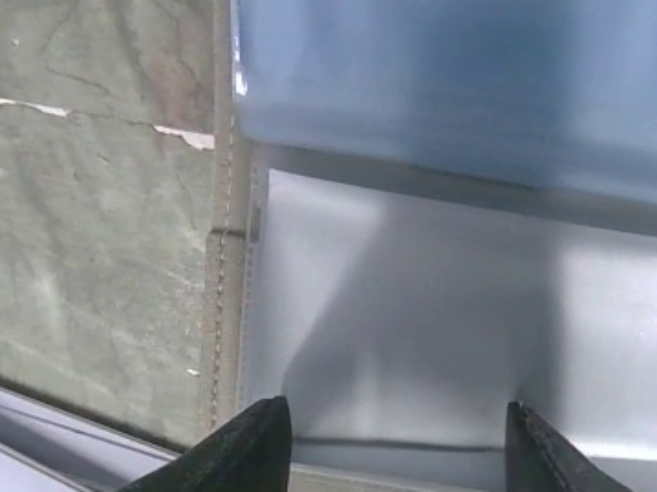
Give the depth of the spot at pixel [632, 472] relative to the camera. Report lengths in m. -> 0.144 m
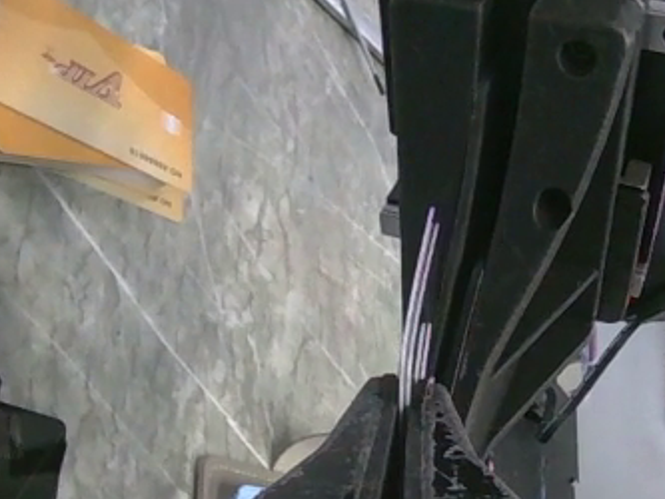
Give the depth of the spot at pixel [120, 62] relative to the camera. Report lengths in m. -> 0.342 m
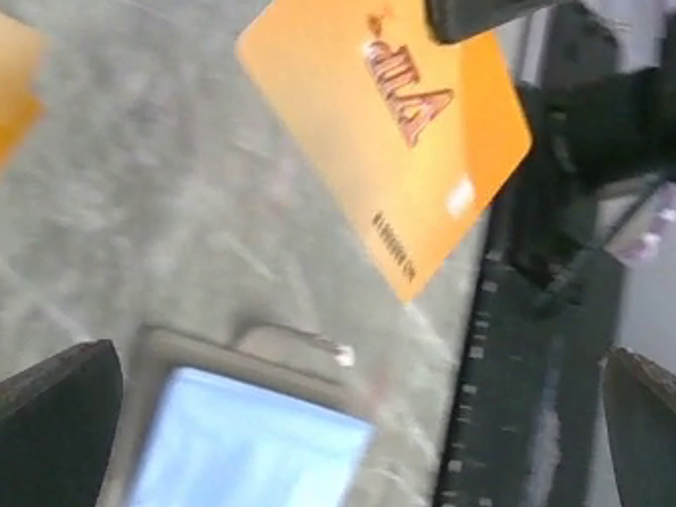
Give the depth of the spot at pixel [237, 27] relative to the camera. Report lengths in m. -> 0.395 m
